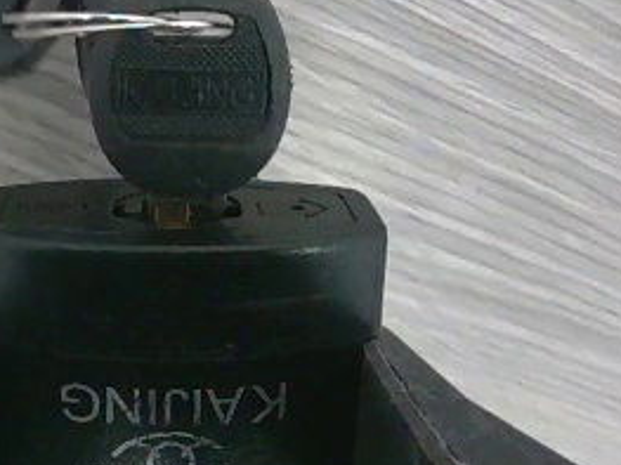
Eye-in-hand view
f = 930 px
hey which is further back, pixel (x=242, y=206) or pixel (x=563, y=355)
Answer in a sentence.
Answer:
Of pixel (x=242, y=206) and pixel (x=563, y=355), the one with the larger depth is pixel (x=563, y=355).
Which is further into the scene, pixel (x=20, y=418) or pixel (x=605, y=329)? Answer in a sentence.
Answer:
In terms of distance to the camera, between pixel (x=20, y=418) and pixel (x=605, y=329) the larger belongs to pixel (x=605, y=329).
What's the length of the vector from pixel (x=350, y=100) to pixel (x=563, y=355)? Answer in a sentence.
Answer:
The direct distance between pixel (x=350, y=100) and pixel (x=563, y=355) works out to 3.6 in.
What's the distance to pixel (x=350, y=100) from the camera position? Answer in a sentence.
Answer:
The z-distance from the camera to pixel (x=350, y=100) is 8.0 in.
